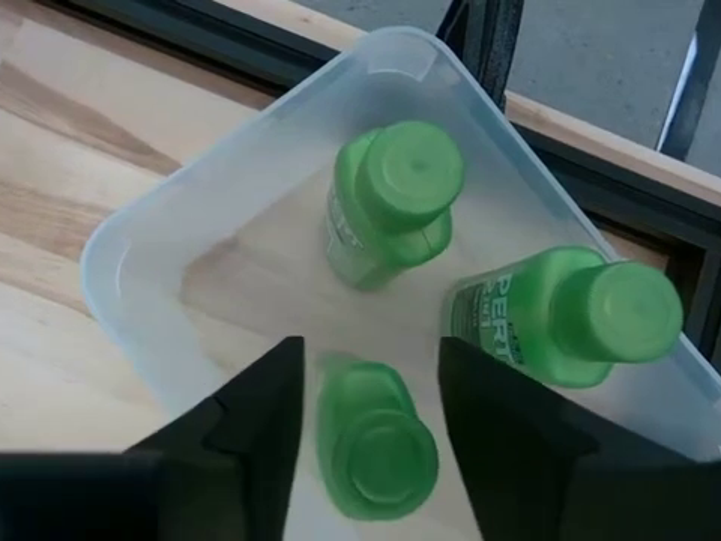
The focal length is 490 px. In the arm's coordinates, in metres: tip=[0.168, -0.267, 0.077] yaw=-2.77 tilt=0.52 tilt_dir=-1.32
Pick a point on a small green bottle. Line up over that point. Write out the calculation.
Small green bottle: pixel (374, 438)
Spot straight below the gripper: (339, 354)
Error right in the picture ≈ -0.002 m
Error up in the picture ≈ -0.016 m
Picture right, in the arm's axes = (cos(yaw), sin(yaw)) = (cos(-2.77), sin(-2.77)) = (-0.932, -0.363)
Picture up, in the arm's axes = (-sin(yaw), cos(yaw)) = (0.363, -0.932)
Move = error right * picture right + error up * picture up = -0.002 * (-0.932, -0.363) + (-0.016) * (0.363, -0.932) = (-0.004, 0.016) m
New position = tip + move = (0.168, -0.267) + (-0.004, 0.016) = (0.164, -0.251) m
Distance to move = sqrt((-0.004)^2 + 0.016^2) = 0.016 m
Lined up to begin with (within 0.02 m)? 0.016 < 0.02, so yes
